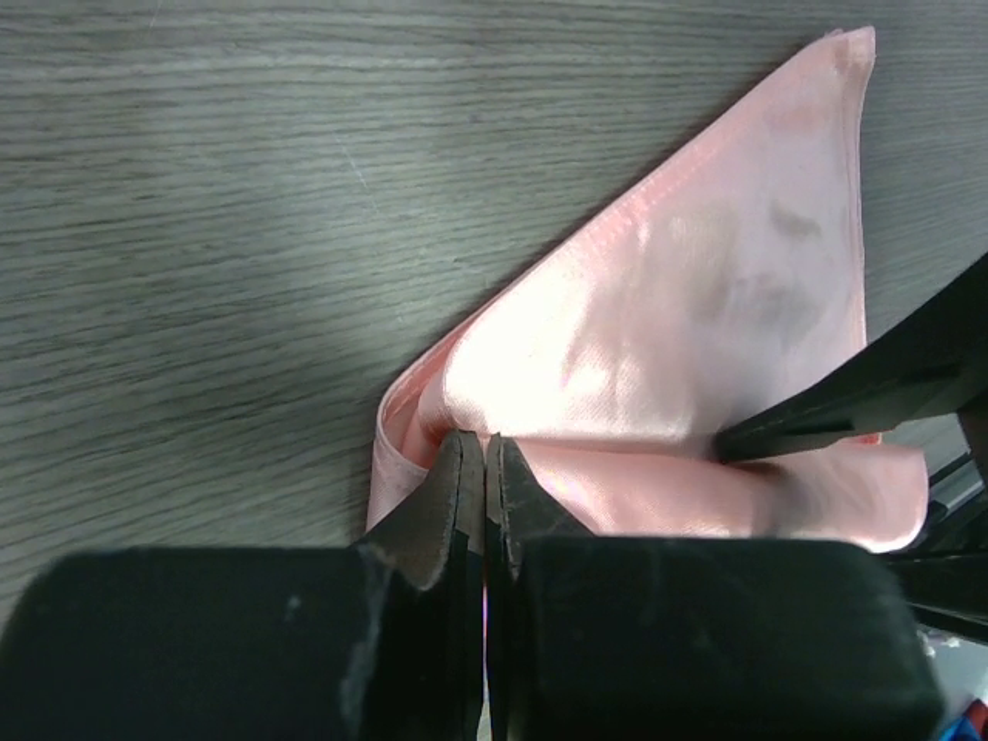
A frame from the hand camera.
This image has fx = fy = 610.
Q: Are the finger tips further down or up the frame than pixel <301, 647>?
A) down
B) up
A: B)
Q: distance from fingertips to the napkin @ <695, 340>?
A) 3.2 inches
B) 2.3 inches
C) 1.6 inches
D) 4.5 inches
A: A)
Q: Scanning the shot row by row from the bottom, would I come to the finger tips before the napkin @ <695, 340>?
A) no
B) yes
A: B)
